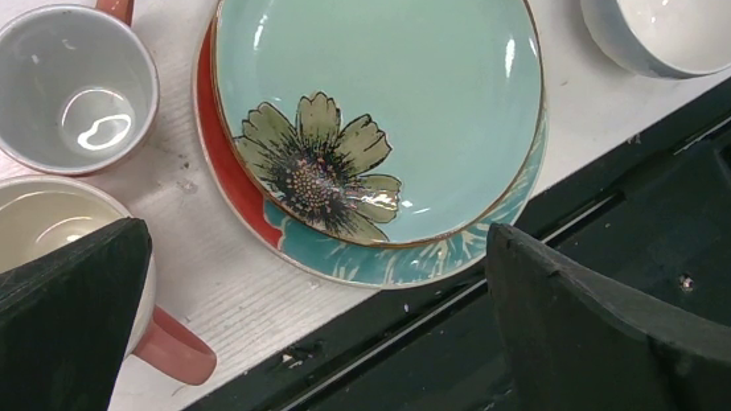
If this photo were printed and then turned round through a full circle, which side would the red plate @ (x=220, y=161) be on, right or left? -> left
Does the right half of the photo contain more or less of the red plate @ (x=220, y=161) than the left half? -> less
